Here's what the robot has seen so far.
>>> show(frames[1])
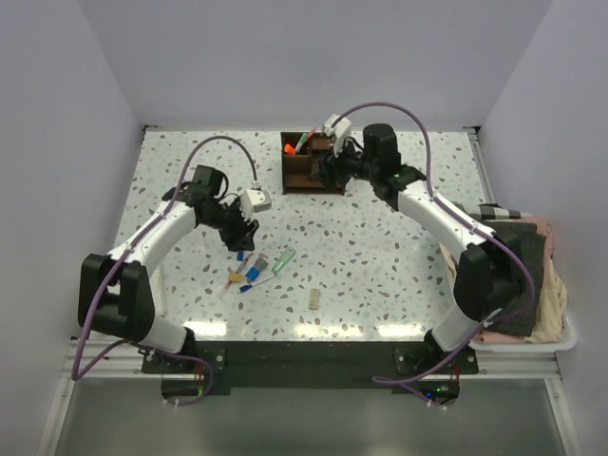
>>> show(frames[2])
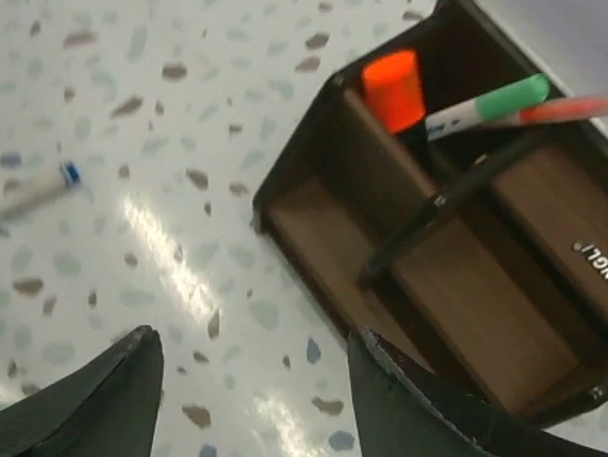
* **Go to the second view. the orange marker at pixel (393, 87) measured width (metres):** 0.03
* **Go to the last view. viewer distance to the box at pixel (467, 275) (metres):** 0.29
